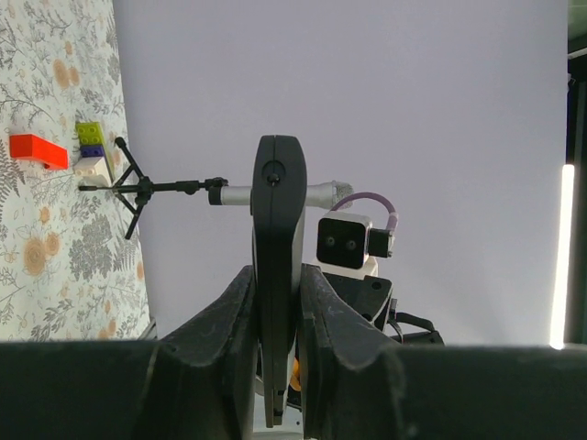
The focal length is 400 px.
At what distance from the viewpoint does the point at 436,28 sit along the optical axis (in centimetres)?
83.5

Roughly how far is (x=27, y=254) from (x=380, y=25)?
2.508 feet

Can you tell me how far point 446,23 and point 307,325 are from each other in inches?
36.32

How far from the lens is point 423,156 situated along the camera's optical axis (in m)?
0.871

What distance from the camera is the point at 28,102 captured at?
1.533ft

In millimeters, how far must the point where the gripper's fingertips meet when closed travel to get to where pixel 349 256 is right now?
189

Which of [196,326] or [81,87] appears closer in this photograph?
[196,326]

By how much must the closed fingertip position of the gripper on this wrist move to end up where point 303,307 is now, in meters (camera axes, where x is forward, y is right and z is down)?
(-0.051, 0.006, 0.002)

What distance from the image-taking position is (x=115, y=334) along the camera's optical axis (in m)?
0.665

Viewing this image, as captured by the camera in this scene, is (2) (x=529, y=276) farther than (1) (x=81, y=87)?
Yes

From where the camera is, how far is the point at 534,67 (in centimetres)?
85.6

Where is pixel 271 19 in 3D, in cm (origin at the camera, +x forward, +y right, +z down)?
(81.3, -4.7, -41.3)

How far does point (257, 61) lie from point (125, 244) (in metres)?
0.456

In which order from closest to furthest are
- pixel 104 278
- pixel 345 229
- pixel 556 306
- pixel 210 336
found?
1. pixel 210 336
2. pixel 345 229
3. pixel 104 278
4. pixel 556 306

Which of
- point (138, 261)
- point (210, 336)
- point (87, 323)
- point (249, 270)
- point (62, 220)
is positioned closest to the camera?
point (210, 336)

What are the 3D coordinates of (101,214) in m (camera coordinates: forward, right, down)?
(0.650, -0.320, -0.008)

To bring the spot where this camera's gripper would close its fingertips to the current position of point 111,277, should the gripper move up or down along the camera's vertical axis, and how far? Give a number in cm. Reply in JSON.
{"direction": "down", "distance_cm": 7.8}

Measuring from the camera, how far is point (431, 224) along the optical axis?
894 mm

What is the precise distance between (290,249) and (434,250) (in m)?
0.870

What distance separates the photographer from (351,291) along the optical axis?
0.291 m

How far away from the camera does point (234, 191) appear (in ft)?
2.121

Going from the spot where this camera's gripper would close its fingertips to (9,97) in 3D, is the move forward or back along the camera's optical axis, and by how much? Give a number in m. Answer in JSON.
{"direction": "forward", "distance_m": 0.283}

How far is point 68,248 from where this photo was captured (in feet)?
1.756

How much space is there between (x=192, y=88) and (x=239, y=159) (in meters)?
0.177

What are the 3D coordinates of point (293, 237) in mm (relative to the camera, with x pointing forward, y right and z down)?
(96, 0, 4)

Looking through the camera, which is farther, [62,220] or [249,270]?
[62,220]

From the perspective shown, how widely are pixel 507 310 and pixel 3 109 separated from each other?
1.028 m
